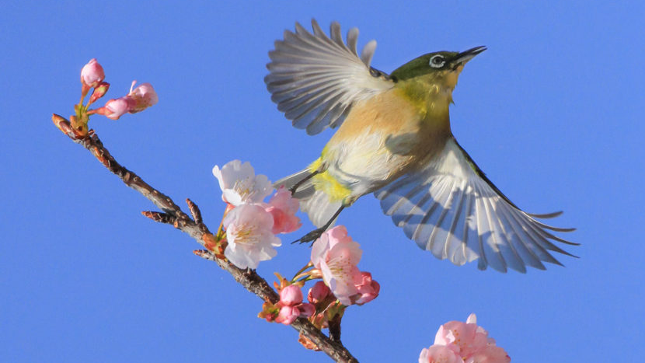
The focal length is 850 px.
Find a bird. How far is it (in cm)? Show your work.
Location: (398, 151)
Endpoints: (273, 45), (543, 267)
Apparent size = sqrt((543 - 273)^2 + (267 - 45)^2) = 350 px
True size: about 17.7 cm
Distance = focal length * true size / apparent size = 850 * 17.7 / 350 = 43.0 cm
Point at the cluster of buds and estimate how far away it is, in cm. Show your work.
Location: (328, 286)
Endpoints: (287, 322), (360, 249)
Apparent size = sqrt((360 - 287)^2 + (322 - 249)^2) = 103 px
True size: about 3.8 cm
Distance = focal length * true size / apparent size = 850 * 3.8 / 103 = 31.4 cm
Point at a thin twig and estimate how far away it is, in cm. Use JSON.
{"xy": [259, 290], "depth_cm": 31.5}
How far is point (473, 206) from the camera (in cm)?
46.3
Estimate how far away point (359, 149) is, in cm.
41.0
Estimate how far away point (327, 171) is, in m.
0.42
